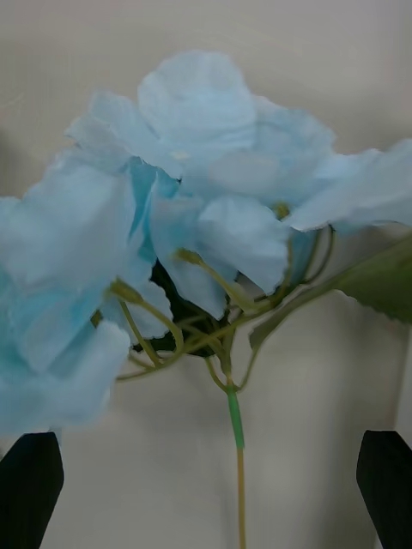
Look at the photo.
Estimate the camera's range to the spot at (55, 533). Report lengths in inches.

7.2 inches

Compute the depth of the spot at (332, 342) in camera coordinates. Report lengths in inches.

6.6 inches

Could you estimate how far the spot at (91, 449) is from the camera (inches)?

7.0 inches

If you measured straight from the spot at (332, 342) to the spot at (55, 533) with a ruler, what would you get (inches)?

7.2 inches

How far is it from the spot at (317, 59) over to the spot at (370, 325) (inches)?

5.2 inches

